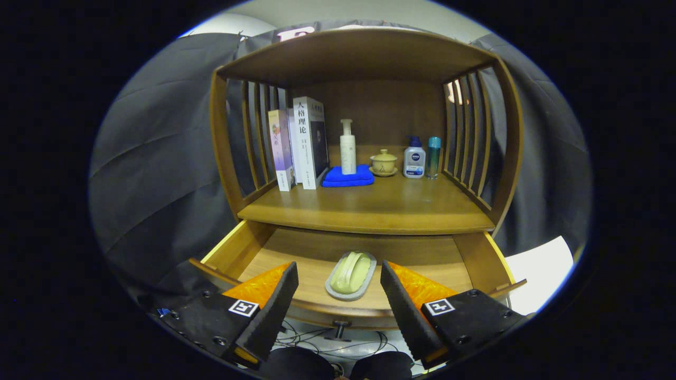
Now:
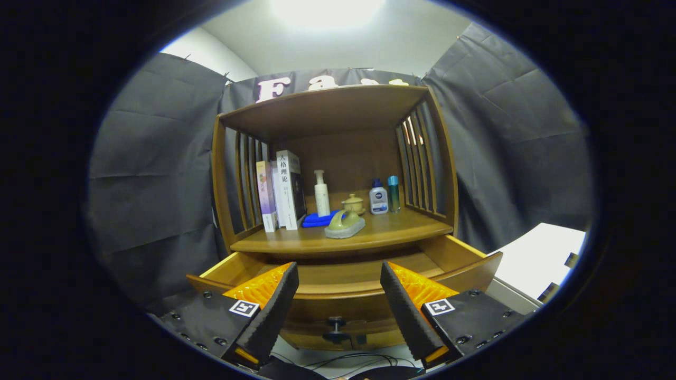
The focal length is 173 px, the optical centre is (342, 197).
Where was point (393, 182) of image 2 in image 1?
[434, 144]
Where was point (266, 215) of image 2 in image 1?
[280, 172]
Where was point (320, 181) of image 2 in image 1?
[347, 132]
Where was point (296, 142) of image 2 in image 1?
[320, 87]
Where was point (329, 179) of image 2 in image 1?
[359, 129]
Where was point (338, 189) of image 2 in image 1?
[369, 140]
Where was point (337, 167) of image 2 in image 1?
[369, 115]
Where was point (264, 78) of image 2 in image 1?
[284, 29]
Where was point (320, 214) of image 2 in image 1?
[344, 171]
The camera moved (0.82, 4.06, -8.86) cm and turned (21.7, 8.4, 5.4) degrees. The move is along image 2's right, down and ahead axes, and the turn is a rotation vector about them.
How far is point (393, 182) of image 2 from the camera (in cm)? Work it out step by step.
In image 1: (434, 144)
Lens distortion: too large to triangulate
Depth by eye ≈ 57.0 cm
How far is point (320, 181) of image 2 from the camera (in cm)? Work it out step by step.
In image 1: (347, 132)
Lens distortion: too large to triangulate
Depth by eye ≈ 57.9 cm
